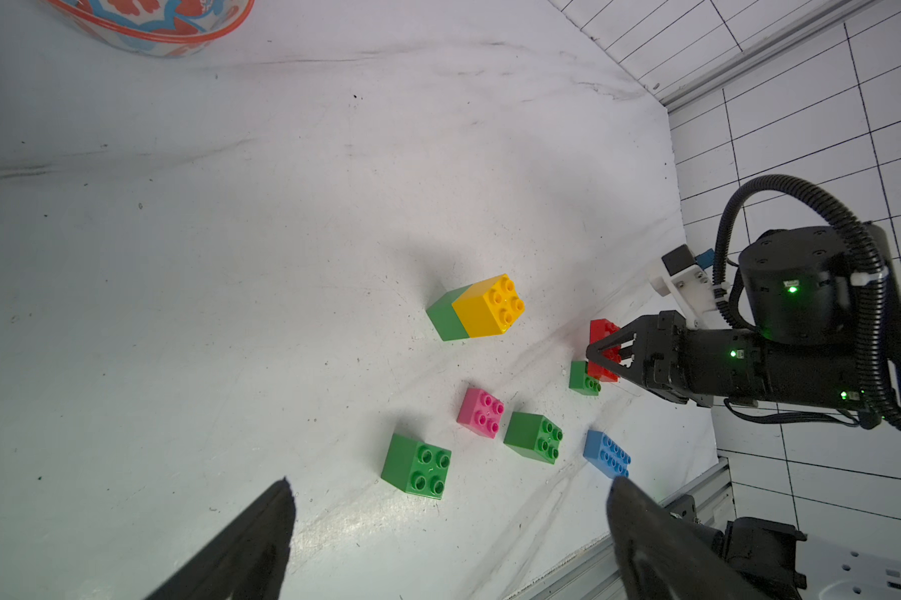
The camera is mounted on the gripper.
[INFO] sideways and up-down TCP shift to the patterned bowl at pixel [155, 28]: left: 16.9 centimetres, up: 13.4 centimetres
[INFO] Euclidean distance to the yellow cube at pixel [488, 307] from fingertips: 15.7 centimetres
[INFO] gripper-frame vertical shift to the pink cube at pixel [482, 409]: down: 12.5 centimetres
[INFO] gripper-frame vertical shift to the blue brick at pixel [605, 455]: down: 23.8 centimetres
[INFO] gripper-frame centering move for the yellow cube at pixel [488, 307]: right: 3.7 centimetres, down: 2.4 centimetres
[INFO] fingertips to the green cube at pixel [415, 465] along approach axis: 9.6 centimetres
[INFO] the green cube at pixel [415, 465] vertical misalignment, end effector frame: down: 11.0 centimetres
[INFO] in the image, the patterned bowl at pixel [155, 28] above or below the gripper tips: above
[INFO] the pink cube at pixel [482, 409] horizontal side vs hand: right
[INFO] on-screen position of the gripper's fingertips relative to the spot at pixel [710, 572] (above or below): above
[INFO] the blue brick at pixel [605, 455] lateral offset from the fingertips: right: 19.6 centimetres
